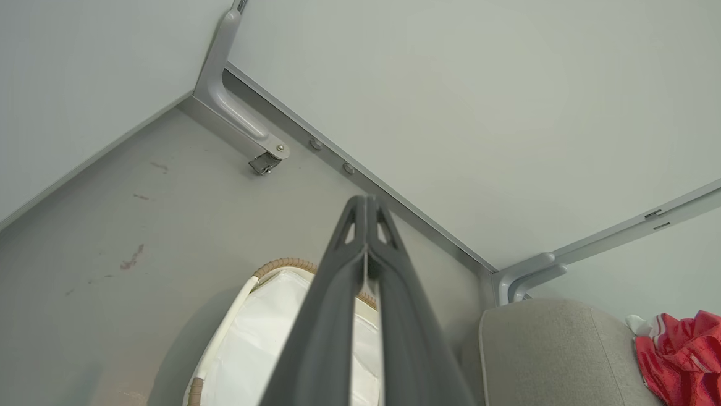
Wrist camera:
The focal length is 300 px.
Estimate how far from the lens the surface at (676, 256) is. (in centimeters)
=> 75.9 centimeters
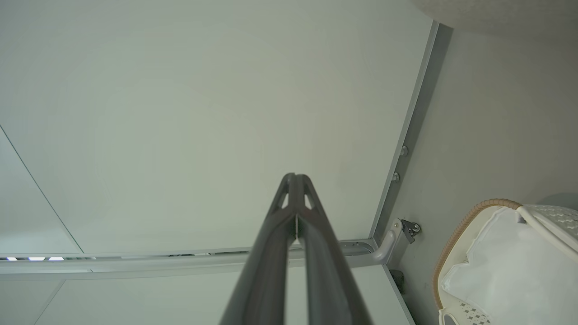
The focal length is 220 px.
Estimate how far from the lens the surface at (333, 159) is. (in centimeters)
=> 73.4 centimeters
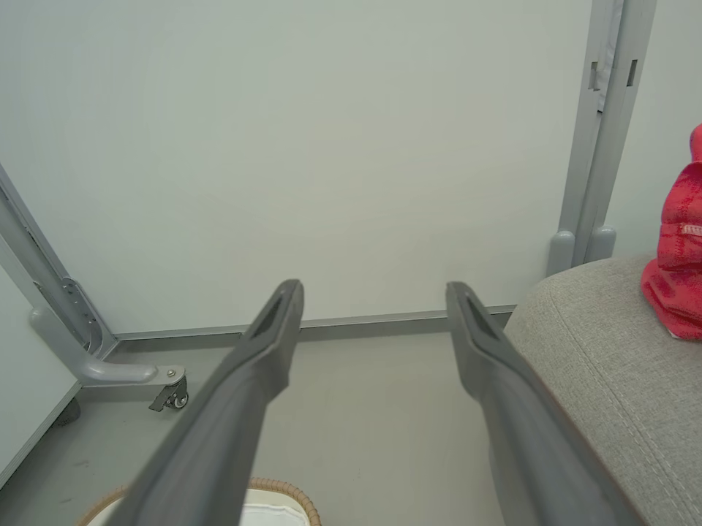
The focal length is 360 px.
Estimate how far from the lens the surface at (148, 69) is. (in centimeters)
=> 52.4 centimeters
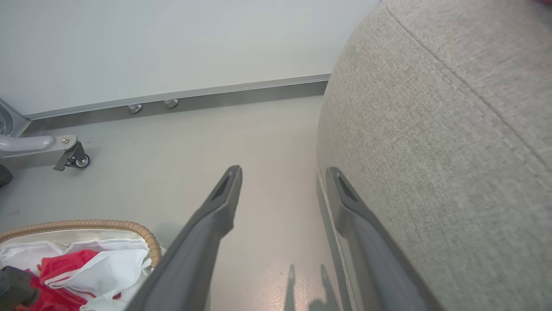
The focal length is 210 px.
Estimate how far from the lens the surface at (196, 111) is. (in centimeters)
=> 61.7 centimeters
